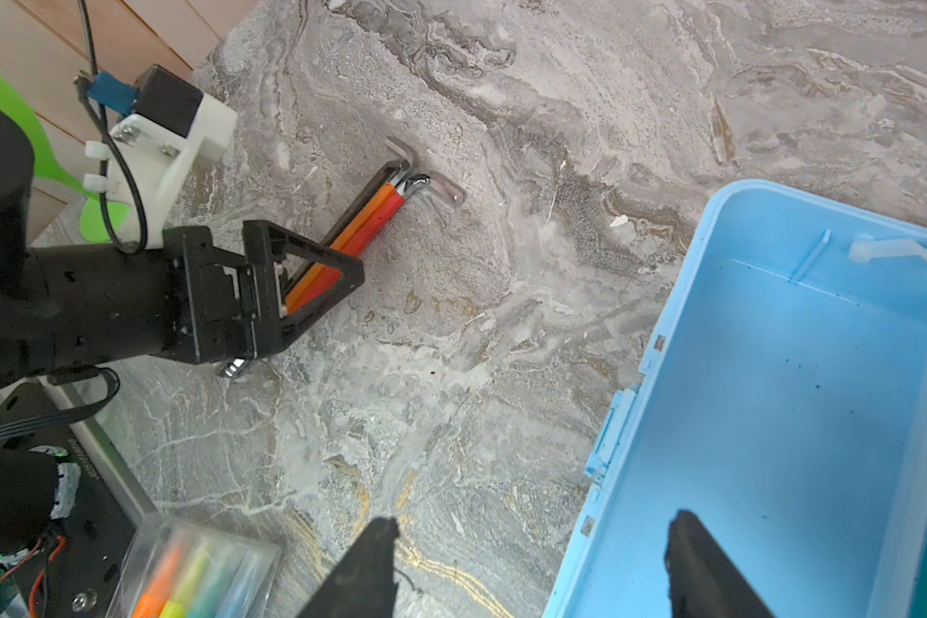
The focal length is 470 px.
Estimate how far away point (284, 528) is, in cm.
29.9
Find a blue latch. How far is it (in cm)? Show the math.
Position in the image: (612, 429)
Edges: (592, 478), (629, 389)
Size in the image = √((629 − 592)² + (478 − 389)²) = 96 px
True size ≈ 4.5 cm
Distance from the camera = focal length × true size / size in the image = 470 × 4.5 / 96 = 22.0 cm
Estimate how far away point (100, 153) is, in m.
0.25
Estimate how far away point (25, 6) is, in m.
0.44
